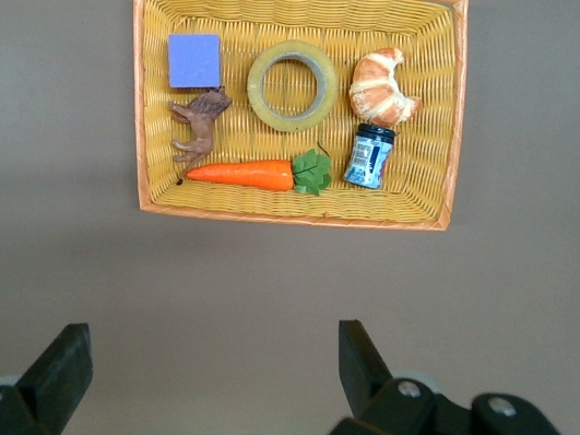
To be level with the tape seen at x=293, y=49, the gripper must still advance thirty-seven centimetres.
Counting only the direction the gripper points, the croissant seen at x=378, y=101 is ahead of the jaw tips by thirty-seven centimetres.
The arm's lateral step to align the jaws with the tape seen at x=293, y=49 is seven centimetres to the right.
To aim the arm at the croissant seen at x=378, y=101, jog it eighteen centimetres to the right and eleven centimetres up.
